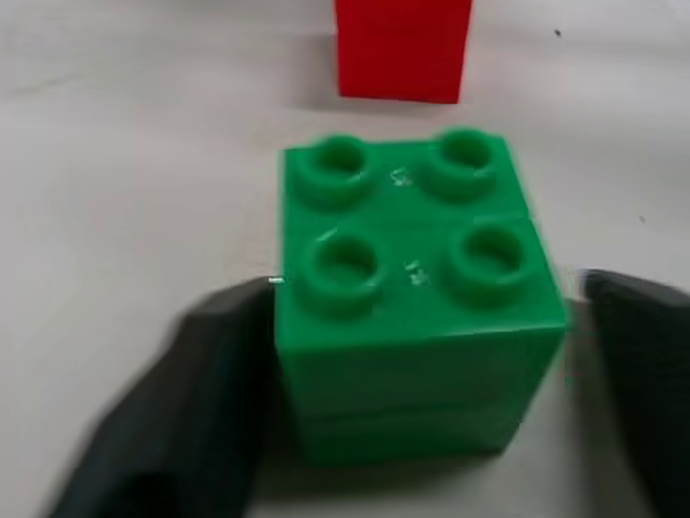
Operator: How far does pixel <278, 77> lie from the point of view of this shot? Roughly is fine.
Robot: About 15 cm.
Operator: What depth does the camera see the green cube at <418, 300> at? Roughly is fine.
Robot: About 7 cm.
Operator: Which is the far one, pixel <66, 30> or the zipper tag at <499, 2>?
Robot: Zipper tag not visible.
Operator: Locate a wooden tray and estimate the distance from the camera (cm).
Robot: Not found.
